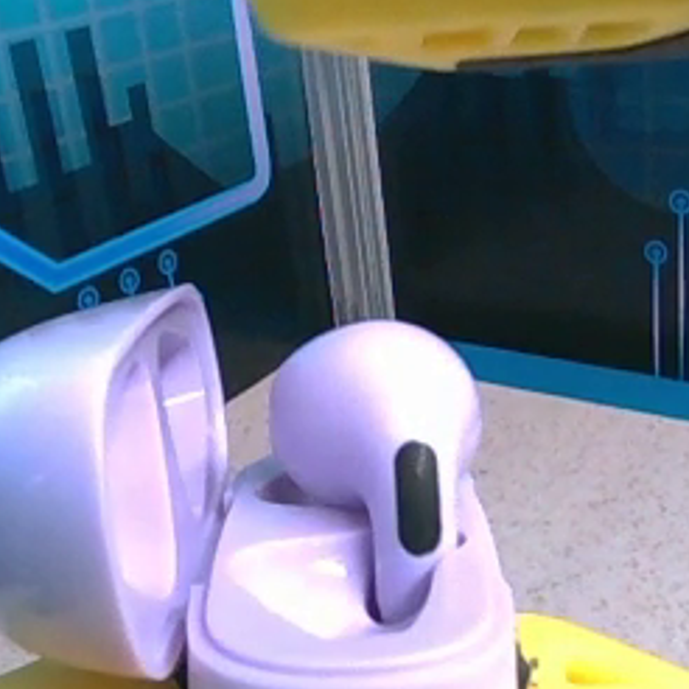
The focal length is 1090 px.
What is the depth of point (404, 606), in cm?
6.7
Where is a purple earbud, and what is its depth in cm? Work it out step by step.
Location: (376, 404)
Opposite edges: (323, 503), (476, 405)
Size in pixels = sqrt((476 - 323)**2 + (503 - 405)**2) = 182 px
Real size ~ 1.3 cm
Distance = focal length * real size / size in pixels = 1090 * 1.3 / 182 = 7.8 cm
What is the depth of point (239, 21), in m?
0.798
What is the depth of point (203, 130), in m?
0.782
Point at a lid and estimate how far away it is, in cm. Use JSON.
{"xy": [77, 446], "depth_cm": 6.6}
